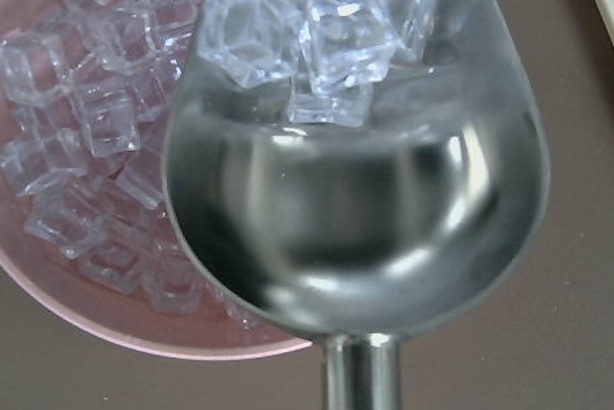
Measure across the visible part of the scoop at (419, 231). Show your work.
True size ≈ 9.4 cm
Edges: (254, 311), (547, 171)
Apparent size = √((547 - 254)² + (311 - 171)²) = 325 px
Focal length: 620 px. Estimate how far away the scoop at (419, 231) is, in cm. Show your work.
Distance = focal length · true size / apparent size = 620 · 9.4 / 325 = 17.9 cm
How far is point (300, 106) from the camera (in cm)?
18.2
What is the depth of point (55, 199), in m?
0.26
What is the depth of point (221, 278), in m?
0.17
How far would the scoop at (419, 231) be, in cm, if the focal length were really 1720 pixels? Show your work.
Distance = focal length · true size / apparent size = 1720 · 9.4 / 325 = 49.7 cm
